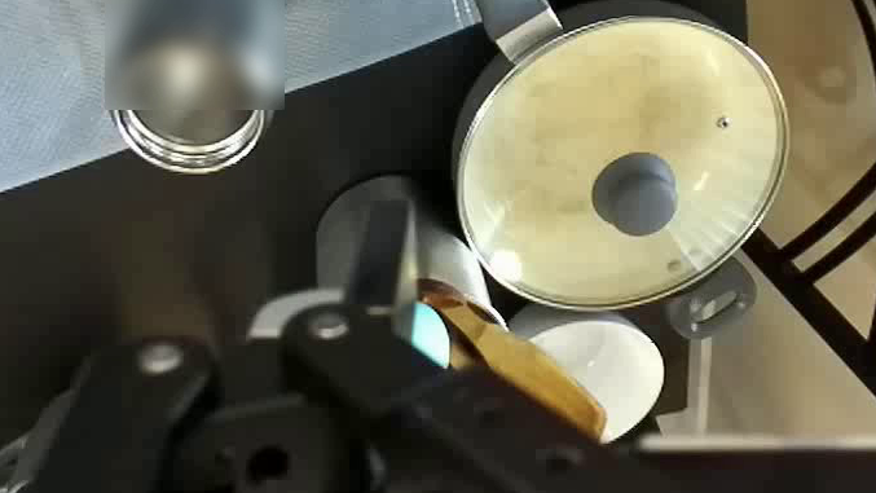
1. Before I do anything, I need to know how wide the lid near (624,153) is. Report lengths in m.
0.262 metres, roughly.
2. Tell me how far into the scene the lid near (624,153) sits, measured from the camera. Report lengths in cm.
I'd estimate 73.9 centimetres.
